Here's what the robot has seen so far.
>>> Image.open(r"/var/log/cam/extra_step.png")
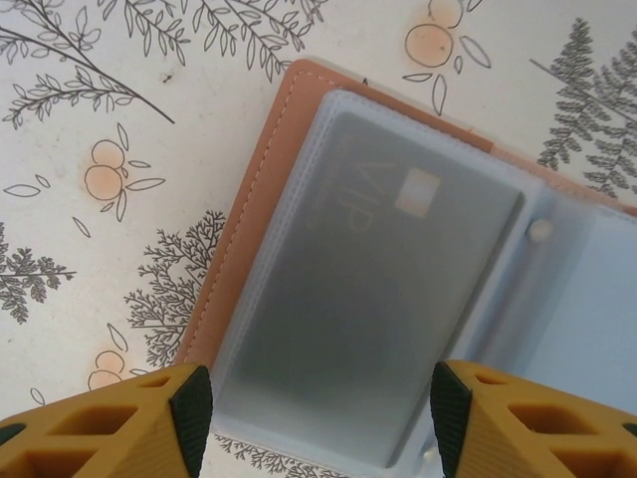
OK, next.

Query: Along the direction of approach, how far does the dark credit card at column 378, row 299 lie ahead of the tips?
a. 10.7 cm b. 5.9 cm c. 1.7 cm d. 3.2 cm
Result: c
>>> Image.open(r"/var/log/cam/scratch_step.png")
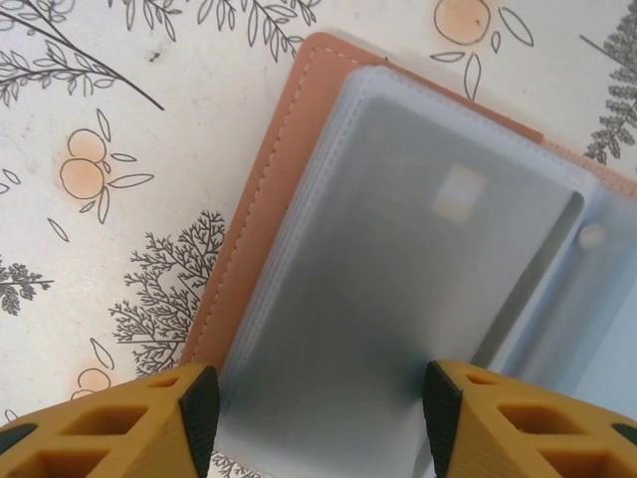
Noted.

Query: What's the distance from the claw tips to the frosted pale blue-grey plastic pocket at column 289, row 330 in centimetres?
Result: 1.5 cm.
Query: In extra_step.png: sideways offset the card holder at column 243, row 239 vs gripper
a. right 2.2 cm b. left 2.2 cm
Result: b
